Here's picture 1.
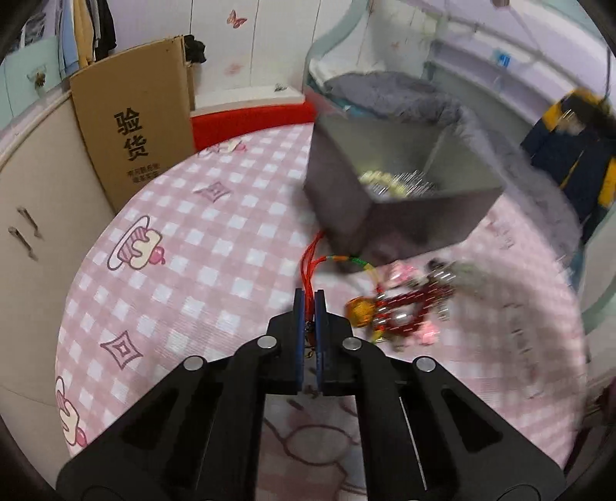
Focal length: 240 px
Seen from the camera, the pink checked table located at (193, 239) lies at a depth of 6.1 inches.
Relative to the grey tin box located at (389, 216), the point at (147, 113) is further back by 19.6 inches.
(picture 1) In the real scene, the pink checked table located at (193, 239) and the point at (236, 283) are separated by 1.9 inches, point to point.
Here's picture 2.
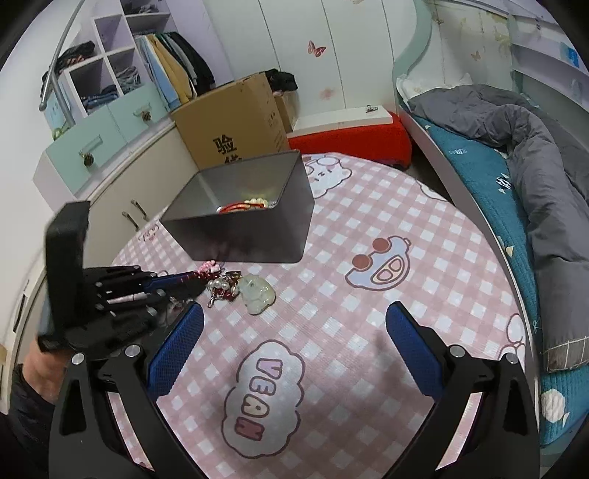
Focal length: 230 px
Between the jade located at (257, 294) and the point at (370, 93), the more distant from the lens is the point at (370, 93).
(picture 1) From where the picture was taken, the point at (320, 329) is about 3.5 inches away.
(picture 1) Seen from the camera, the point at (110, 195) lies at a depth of 29.7 inches.
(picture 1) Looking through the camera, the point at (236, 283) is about 5.6 inches away.
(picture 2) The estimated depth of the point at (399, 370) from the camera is 4.9 inches.
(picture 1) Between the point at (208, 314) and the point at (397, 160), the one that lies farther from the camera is the point at (397, 160).
